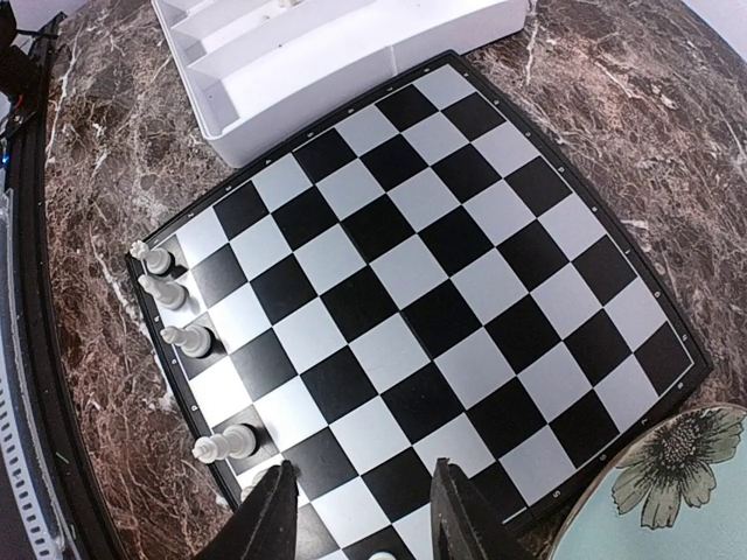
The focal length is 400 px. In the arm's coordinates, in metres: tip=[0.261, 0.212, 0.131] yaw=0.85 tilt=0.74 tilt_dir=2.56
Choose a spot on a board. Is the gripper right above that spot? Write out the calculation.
Board: pixel (418, 291)
Going straight down, the gripper lands at: (392, 440)
Gap right in the picture ≈ 0.015 m
Gap up in the picture ≈ 0.078 m
Picture right, in the arm's axes = (cos(yaw), sin(yaw)) = (cos(0.85), sin(0.85)) = (0.660, 0.751)
Picture up, in the arm's axes = (-sin(yaw), cos(yaw)) = (-0.751, 0.660)
Move = gap right × picture right + gap up × picture up = 0.015 × (0.660, 0.751) + 0.078 × (-0.751, 0.660) = (-0.049, 0.063) m
New position = tip + move = (0.261, 0.212) + (-0.049, 0.063) = (0.212, 0.275) m
Distance to move = √((-0.049)² + 0.063²) = 0.080 m
Lined up (within 0.02 m)? 0.080 ≥ 0.02, so no
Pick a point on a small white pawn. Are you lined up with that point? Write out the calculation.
Small white pawn: pixel (193, 338)
Going straight down, the gripper lands at: (392, 440)
Gap right in the picture ≈ -0.111 m
Gap up in the picture ≈ 0.053 m
Picture right, in the arm's axes = (cos(yaw), sin(yaw)) = (cos(0.85), sin(0.85)) = (0.660, 0.751)
Picture up, in the arm's axes = (-sin(yaw), cos(yaw)) = (-0.751, 0.660)
Move = gap right × picture right + gap up × picture up = -0.111 × (0.660, 0.751) + 0.053 × (-0.751, 0.660) = (-0.113, -0.048) m
New position = tip + move = (0.261, 0.212) + (-0.113, -0.048) = (0.148, 0.164) m
Distance to move = √((-0.113)² + (-0.048)²) = 0.123 m
Lined up (within 0.02 m)? 0.123 ≥ 0.02, so no
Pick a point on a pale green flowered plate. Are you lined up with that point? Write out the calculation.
Pale green flowered plate: pixel (670, 496)
Going straight down, the gripper lands at: (392, 440)
Gap right in the picture ≈ 0.166 m
Gap up in the picture ≈ -0.053 m
Picture right, in the arm's axes = (cos(yaw), sin(yaw)) = (cos(0.85), sin(0.85)) = (0.660, 0.751)
Picture up, in the arm's axes = (-sin(yaw), cos(yaw)) = (-0.751, 0.660)
Move = gap right × picture right + gap up × picture up = 0.166 × (0.660, 0.751) + (-0.053) × (-0.751, 0.660) = (0.149, 0.090) m
New position = tip + move = (0.261, 0.212) + (0.149, 0.090) = (0.410, 0.302) m
Distance to move = √(0.149² + 0.090²) = 0.174 m
Lined up (within 0.02 m)? 0.174 ≥ 0.02, so no
